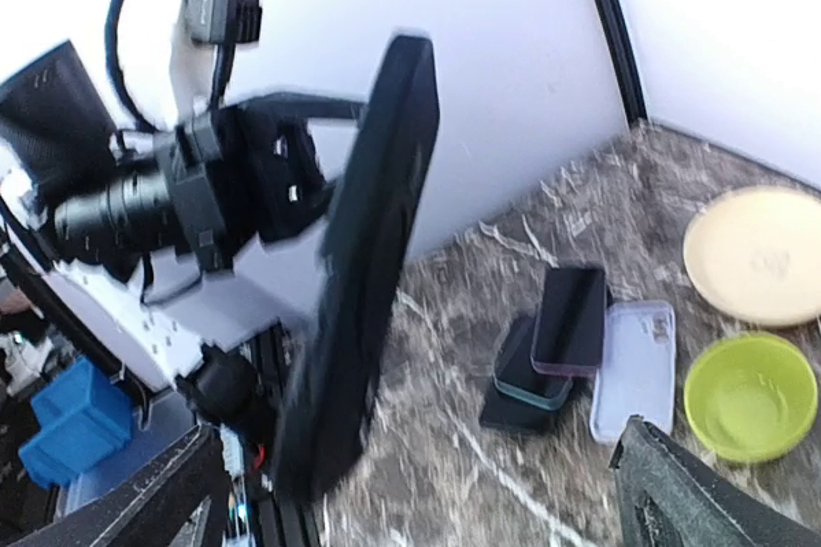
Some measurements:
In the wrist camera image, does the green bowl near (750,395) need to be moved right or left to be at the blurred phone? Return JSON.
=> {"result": "left"}
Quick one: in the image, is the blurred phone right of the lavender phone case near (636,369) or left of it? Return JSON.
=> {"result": "left"}
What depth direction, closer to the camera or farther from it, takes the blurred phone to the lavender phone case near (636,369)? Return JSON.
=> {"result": "farther"}
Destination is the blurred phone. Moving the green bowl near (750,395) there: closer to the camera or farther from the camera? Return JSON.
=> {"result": "closer"}
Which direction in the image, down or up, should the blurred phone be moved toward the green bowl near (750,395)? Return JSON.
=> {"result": "down"}
